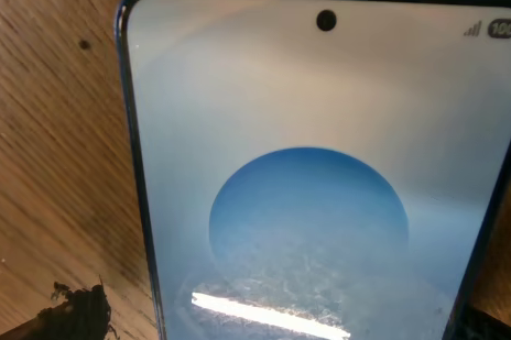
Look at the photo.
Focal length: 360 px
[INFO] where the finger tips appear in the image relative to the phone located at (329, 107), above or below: Below.
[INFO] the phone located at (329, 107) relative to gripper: Right 1.0 cm; up 5.7 cm; back 0.4 cm.
